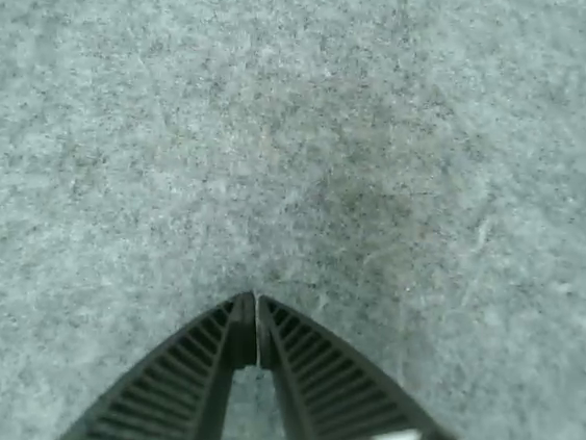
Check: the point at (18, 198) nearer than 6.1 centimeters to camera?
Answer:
no
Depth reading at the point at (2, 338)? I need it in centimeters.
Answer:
13.5 centimeters
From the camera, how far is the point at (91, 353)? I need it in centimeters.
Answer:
13.9 centimeters
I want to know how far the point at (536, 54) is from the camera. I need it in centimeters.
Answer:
20.6 centimeters
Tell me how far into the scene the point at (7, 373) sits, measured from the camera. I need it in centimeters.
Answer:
13.3 centimeters
